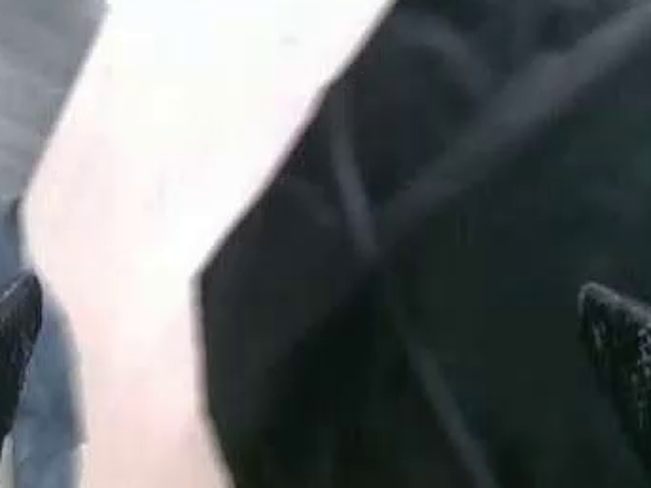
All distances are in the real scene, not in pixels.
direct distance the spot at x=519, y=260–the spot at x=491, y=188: 1 inch.
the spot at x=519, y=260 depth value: 9 inches.
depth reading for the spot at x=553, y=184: 9 inches.
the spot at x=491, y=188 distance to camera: 10 inches.
